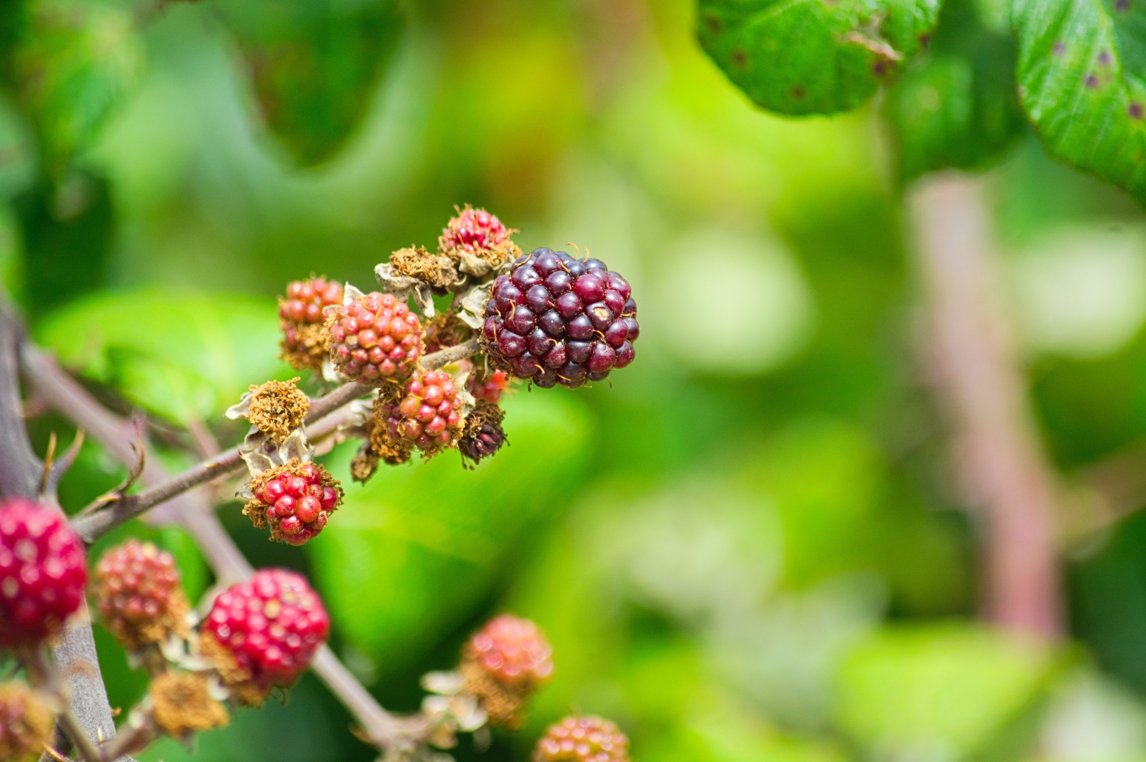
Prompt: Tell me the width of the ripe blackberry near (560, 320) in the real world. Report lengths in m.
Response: 0.019

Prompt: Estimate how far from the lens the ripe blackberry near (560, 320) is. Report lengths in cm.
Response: 17.0

